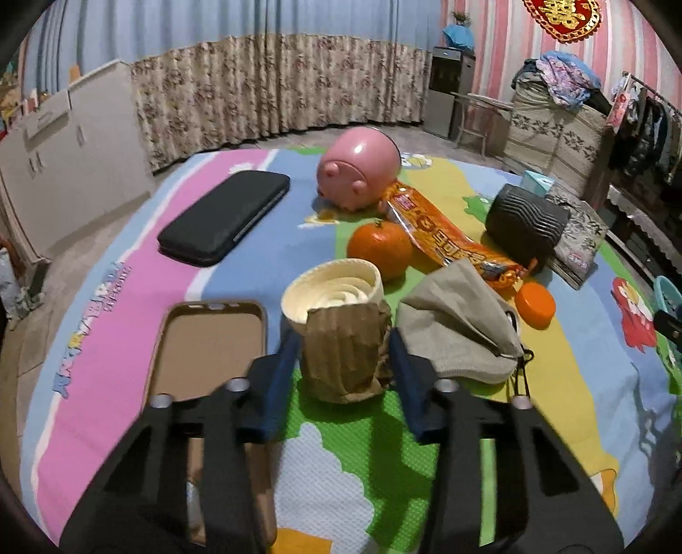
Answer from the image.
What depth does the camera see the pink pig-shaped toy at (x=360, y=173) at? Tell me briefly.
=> Its depth is about 225 millimetres.
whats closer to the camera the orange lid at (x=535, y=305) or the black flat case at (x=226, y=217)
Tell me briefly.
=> I'd say the orange lid.
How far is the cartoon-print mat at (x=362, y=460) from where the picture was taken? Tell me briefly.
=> Close to 103 millimetres.
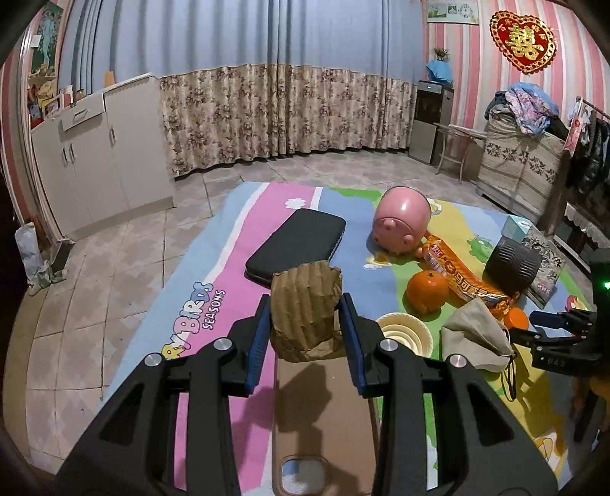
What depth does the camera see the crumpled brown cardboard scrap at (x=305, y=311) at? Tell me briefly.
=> Its depth is about 110 millimetres.
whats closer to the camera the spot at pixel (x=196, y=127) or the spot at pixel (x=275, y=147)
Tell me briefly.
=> I'd say the spot at pixel (x=196, y=127).
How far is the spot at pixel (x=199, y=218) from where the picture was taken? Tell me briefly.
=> Close to 1313 millimetres.
